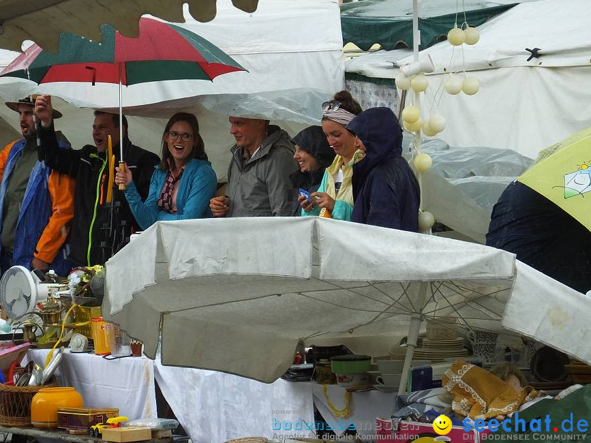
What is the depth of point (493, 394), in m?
6.801
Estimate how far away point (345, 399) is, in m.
8.352
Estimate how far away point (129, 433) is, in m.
9.211
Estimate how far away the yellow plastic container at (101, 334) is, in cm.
1062.5
